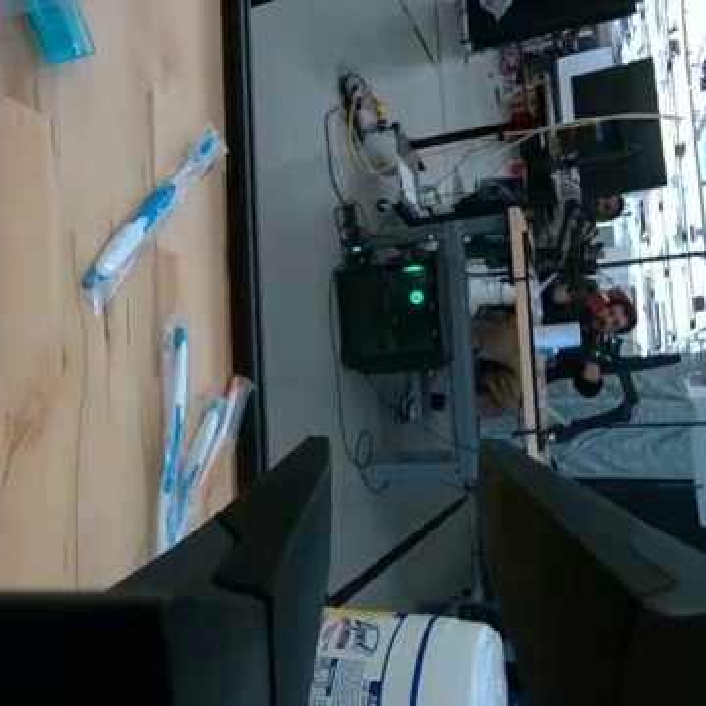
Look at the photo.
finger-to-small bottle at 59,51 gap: 36 cm.
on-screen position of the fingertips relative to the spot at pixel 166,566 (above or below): Above.
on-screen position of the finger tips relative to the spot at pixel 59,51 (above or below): Below.
